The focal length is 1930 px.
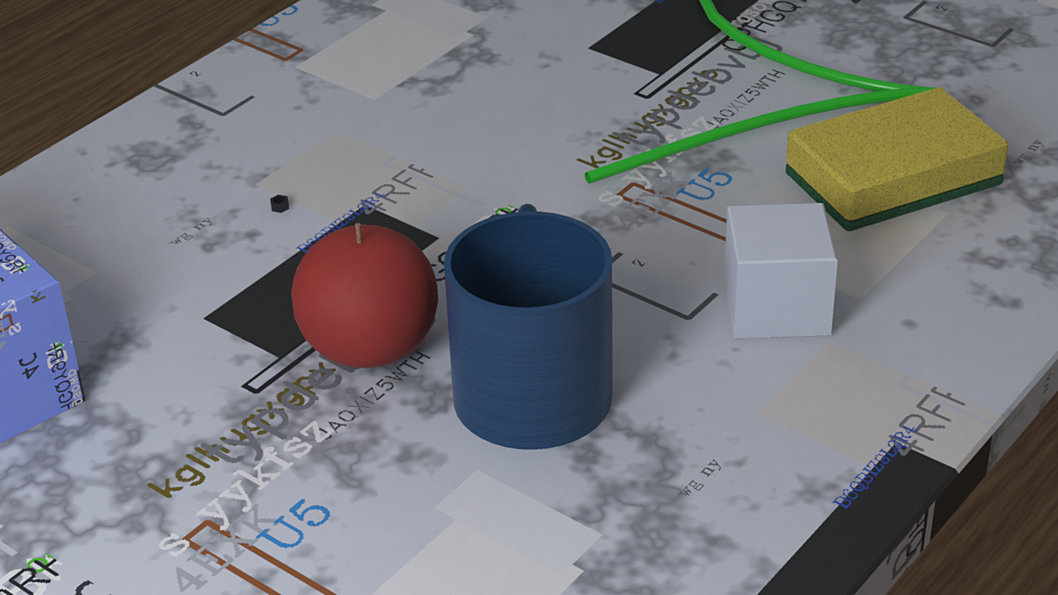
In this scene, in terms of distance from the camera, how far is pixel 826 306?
3.089 ft

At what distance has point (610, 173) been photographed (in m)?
1.066

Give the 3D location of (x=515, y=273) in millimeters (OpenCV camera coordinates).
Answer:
(-7, -11, 922)

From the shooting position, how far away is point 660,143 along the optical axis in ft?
3.593

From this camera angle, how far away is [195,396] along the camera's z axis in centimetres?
93.1

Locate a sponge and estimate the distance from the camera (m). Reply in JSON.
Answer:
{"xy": [895, 158], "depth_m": 1.026}

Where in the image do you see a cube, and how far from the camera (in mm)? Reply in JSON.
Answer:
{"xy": [780, 270], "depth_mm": 928}

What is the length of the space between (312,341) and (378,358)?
3.3cm

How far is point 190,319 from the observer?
3.212ft

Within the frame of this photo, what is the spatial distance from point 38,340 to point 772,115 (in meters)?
0.440

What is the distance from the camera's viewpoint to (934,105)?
1.067 metres

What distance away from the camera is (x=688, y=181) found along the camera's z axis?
41.89 inches

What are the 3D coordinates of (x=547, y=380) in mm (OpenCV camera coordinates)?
(8, 37, 869)

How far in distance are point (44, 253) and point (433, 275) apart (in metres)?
0.233

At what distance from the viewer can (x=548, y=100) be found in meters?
1.135

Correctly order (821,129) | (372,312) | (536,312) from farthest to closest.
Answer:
(821,129), (372,312), (536,312)

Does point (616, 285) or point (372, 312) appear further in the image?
point (616, 285)

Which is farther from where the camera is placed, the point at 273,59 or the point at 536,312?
the point at 273,59

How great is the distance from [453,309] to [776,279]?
0.543 feet
